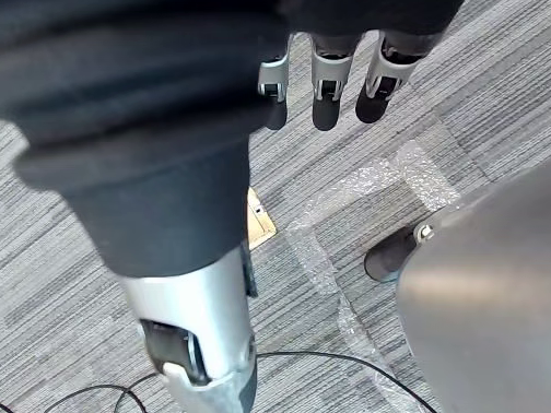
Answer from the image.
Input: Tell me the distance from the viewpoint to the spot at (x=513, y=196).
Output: 9.4 cm or so.
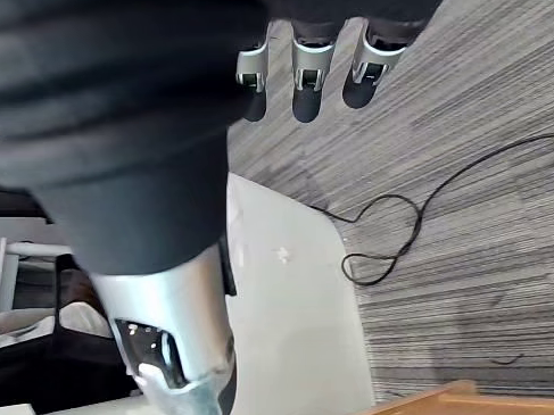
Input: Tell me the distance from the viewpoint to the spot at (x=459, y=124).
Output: 71.6 cm or so.
